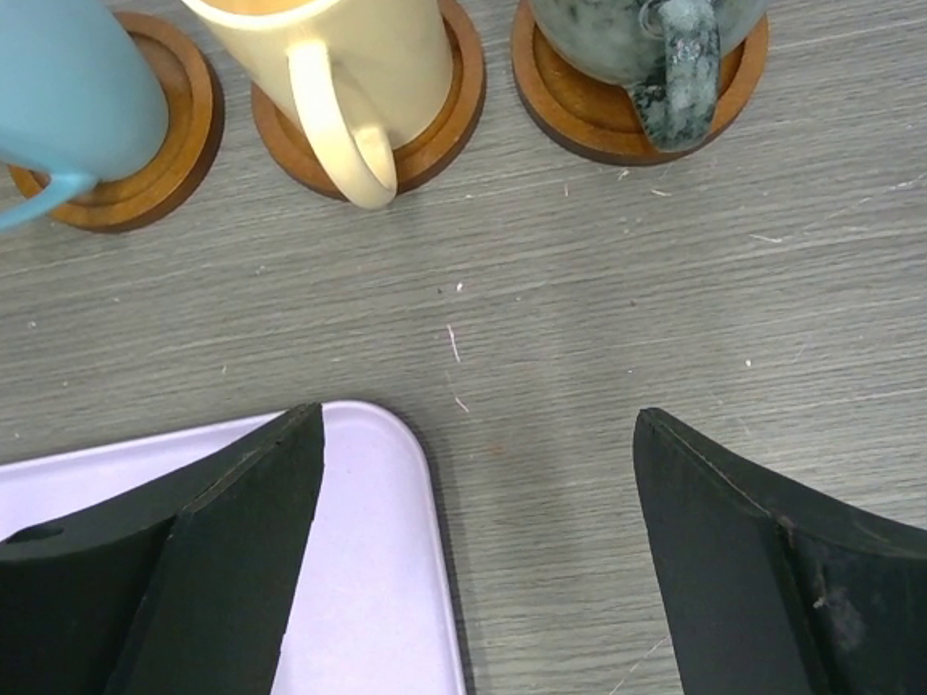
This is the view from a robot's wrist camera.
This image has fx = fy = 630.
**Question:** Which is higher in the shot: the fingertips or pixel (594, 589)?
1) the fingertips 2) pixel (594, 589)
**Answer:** 1) the fingertips

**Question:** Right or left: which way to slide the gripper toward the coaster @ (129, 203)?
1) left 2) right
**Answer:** 1) left

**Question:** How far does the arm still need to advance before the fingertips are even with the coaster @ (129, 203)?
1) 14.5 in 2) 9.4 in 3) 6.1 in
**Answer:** 3) 6.1 in

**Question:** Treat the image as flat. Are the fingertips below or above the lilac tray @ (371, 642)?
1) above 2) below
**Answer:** 1) above

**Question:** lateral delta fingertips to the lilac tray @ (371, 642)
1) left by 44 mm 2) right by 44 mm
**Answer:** 1) left by 44 mm

